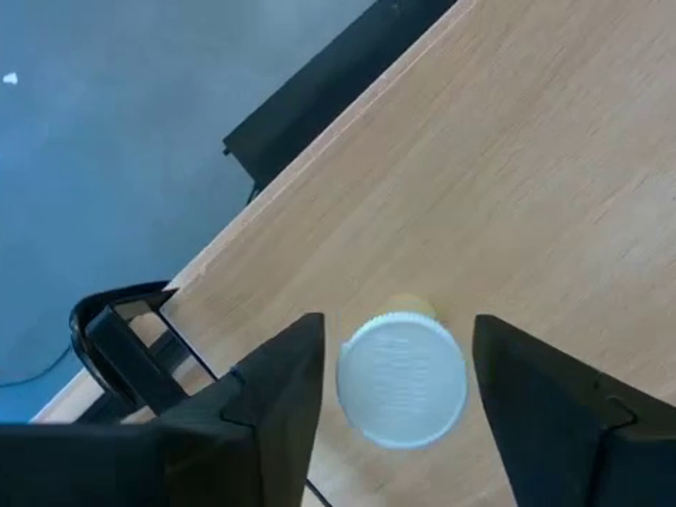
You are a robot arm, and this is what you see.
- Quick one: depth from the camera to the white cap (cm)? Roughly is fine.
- 9 cm
